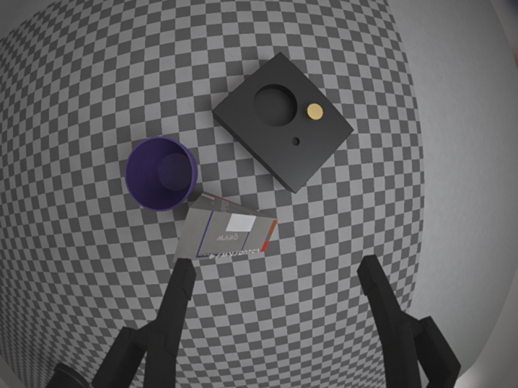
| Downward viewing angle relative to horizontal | 79 deg |
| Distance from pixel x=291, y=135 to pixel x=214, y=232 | 119mm |
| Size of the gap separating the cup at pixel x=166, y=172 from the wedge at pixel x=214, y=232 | 8mm |
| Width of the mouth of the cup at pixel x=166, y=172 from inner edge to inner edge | 59mm |
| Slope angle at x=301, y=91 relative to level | 0 deg |
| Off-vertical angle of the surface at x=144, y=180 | 8 deg |
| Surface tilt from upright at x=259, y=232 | 42 deg |
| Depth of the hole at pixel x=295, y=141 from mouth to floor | 6mm |
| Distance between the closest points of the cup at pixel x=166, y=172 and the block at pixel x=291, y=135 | 42mm |
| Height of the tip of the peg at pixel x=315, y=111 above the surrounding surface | 8mm |
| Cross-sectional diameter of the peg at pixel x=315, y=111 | 17mm |
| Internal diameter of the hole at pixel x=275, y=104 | 45mm |
